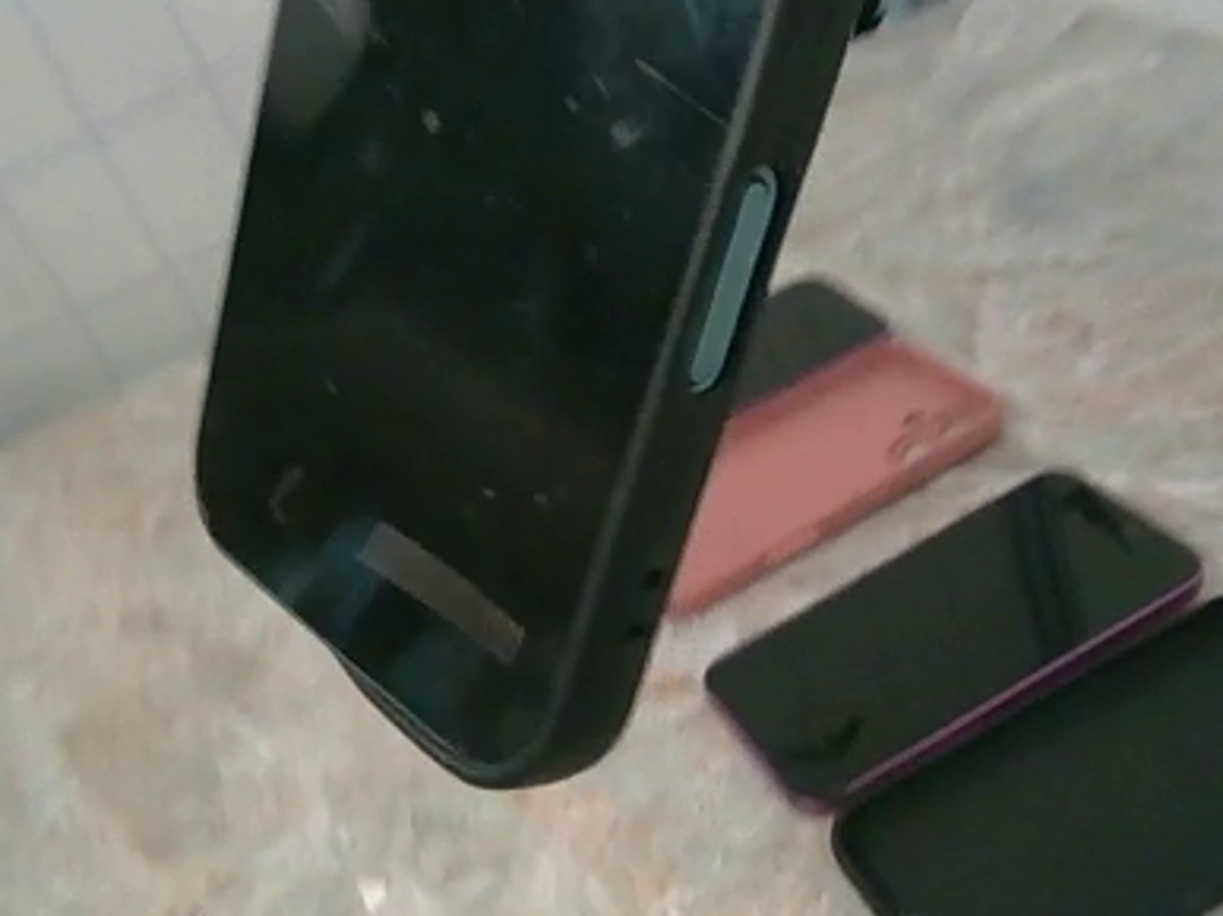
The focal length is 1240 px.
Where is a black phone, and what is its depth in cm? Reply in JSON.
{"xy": [810, 323], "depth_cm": 52.6}
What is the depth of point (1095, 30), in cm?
67.3
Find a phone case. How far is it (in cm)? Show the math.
Pixel: (1126, 803)
Opposite edges: (1081, 684), (1212, 904)
Apparent span = √((1212 − 1081)² + (904 − 684)²) = 256 px
Actual span ≈ 7.1 cm
Depth = focal length × actual span ÷ apparent span = 1240 × 7.1 ÷ 256 = 34.4 cm
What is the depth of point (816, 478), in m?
0.46
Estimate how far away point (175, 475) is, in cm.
62.2
